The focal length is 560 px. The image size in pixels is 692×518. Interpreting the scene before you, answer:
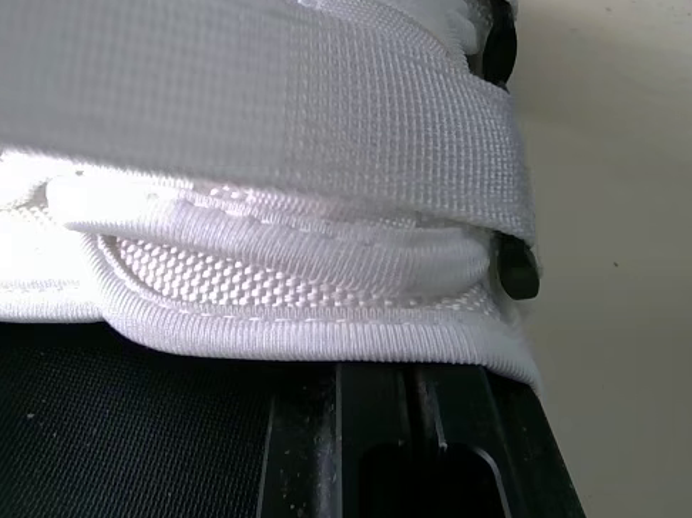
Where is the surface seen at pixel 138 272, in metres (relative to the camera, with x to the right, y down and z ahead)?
(-0.027, 0.002, 0.073)

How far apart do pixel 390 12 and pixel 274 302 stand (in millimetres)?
51

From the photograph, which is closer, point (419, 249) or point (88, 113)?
point (419, 249)

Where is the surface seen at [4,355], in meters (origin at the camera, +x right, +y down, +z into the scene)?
(-0.054, 0.015, 0.087)

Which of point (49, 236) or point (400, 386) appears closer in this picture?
point (400, 386)

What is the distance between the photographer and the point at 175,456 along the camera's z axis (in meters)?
0.078

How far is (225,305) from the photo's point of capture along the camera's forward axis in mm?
68

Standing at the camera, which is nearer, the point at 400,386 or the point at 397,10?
the point at 400,386

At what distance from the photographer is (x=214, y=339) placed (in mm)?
69

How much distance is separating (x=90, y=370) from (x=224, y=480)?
2.7 centimetres

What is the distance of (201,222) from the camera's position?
0.068 metres

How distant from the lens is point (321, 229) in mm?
65

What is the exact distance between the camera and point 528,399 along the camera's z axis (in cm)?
6.7

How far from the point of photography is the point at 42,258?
3.36 inches

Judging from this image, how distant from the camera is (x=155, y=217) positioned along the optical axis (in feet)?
0.229

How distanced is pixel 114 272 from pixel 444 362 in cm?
4.4

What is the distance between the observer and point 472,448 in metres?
0.059

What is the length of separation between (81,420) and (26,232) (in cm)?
3.3

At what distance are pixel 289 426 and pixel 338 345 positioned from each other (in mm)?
10

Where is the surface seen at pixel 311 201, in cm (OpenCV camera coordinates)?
(-0.4, -0.7, 6.5)

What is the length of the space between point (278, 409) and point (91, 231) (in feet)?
0.121
